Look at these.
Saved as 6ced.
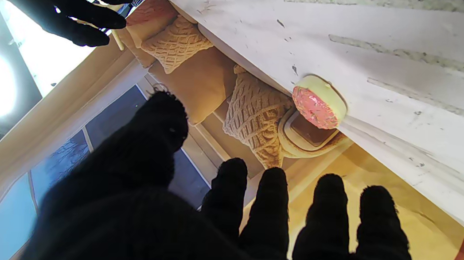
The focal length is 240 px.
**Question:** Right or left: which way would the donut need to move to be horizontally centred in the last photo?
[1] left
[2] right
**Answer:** [1]

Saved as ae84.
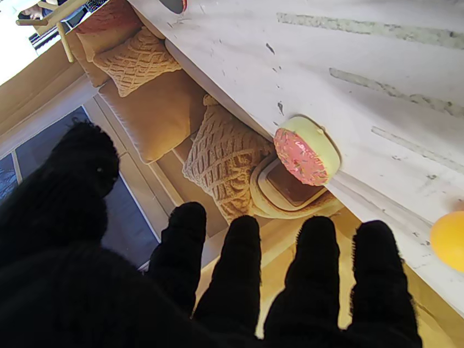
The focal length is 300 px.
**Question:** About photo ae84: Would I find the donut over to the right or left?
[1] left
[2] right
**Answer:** [2]

